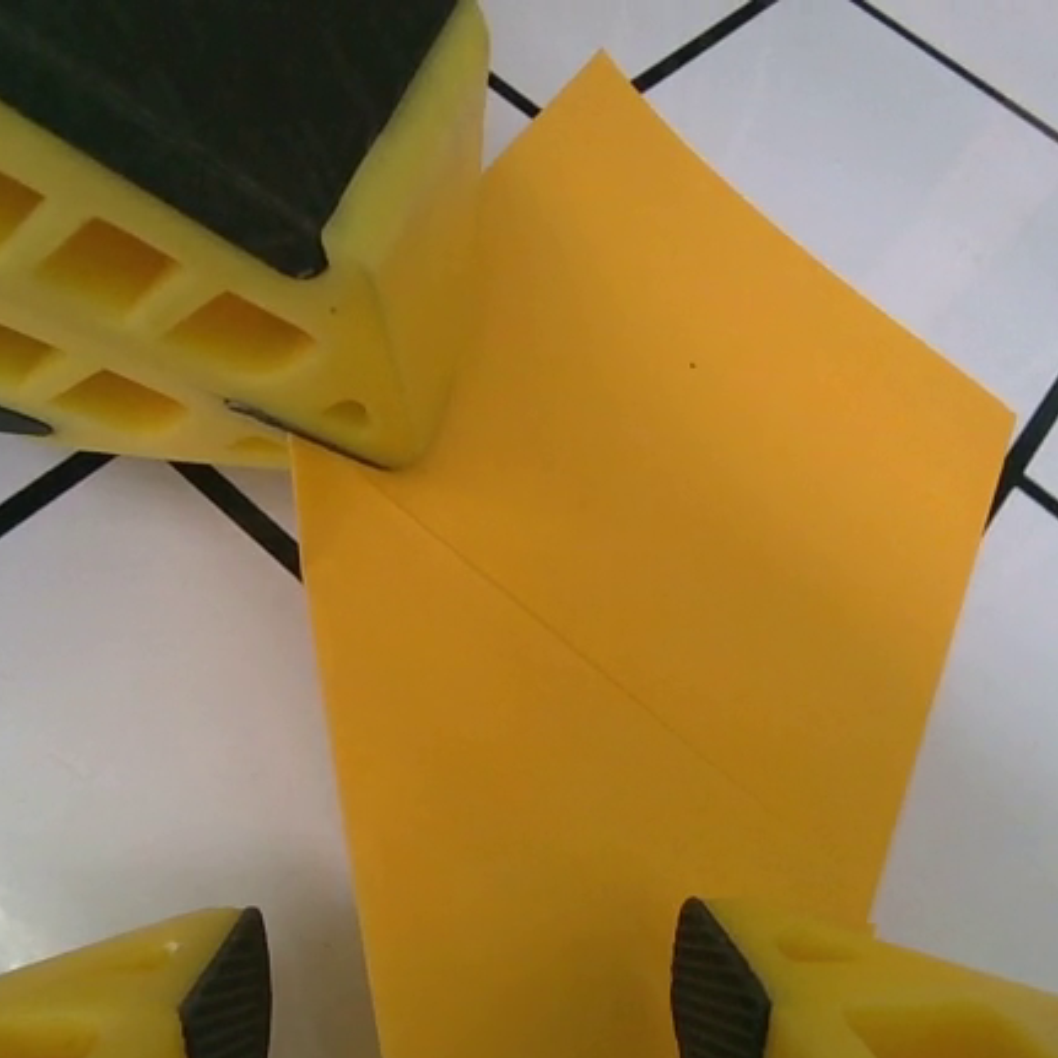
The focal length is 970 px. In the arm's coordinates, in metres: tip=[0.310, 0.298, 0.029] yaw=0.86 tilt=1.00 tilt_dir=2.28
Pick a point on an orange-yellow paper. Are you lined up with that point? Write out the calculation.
Orange-yellow paper: pixel (637, 632)
Going straight down, the gripper lands at: (442, 983)
Gap right in the picture ≈ 0.027 m
Gap up in the picture ≈ 0.045 m
Picture right, in the arm's axes = (cos(yaw), sin(yaw)) = (cos(0.86), sin(0.86)) = (0.652, 0.758)
Picture up, in the arm's axes = (-sin(yaw), cos(yaw)) = (-0.758, 0.652)
Move = gap right × picture right + gap up × picture up = 0.027 × (0.652, 0.758) + 0.045 × (-0.758, 0.652) = (-0.017, 0.050) m
Goal = tip + move = (0.310, 0.298) + (-0.017, 0.050) = (0.293, 0.348) m
Length of the move = √((-0.017)² + 0.050²) = 0.053 m
Lined up (within 0.02 m)? 0.053 ≥ 0.02, so no
